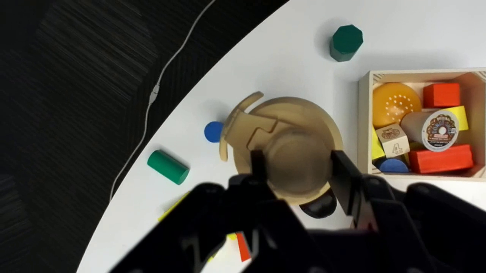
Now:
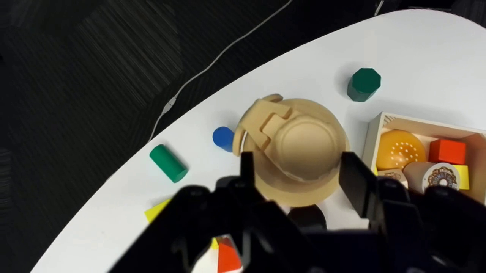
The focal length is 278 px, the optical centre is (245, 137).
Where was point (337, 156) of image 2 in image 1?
moved
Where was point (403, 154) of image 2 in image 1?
[398, 108]
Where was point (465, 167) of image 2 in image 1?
[462, 107]
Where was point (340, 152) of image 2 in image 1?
moved
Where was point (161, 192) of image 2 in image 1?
[169, 196]
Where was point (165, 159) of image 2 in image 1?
[163, 164]
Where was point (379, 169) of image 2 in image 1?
[376, 127]
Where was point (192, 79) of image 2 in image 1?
[170, 61]
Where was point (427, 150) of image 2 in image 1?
[421, 97]
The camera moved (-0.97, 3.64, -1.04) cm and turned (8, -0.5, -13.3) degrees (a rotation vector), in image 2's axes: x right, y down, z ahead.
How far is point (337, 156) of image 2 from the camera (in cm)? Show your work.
Match in image 1: it moved, so can't triangulate
Estimated depth ~ 16.7 cm
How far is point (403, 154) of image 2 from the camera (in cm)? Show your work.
Match in image 1: (398, 108)
Lens distortion: small
Without the rotation = (398, 108) rotated by (-8, 0.5, 13.3) degrees = (400, 183)
Parallax in y = 183 - 154 = 29 px
Pixels from centre = 183 - 137 = 46 px
Depth = (focal length * move down - pixels from centre * move ahead) / parallax = (278 * 3.64 - 46 * (-1.04)) / 29 = (1011.92 - (-47.84)) / 29 = 1059.76 / 29 = 36.5 cm
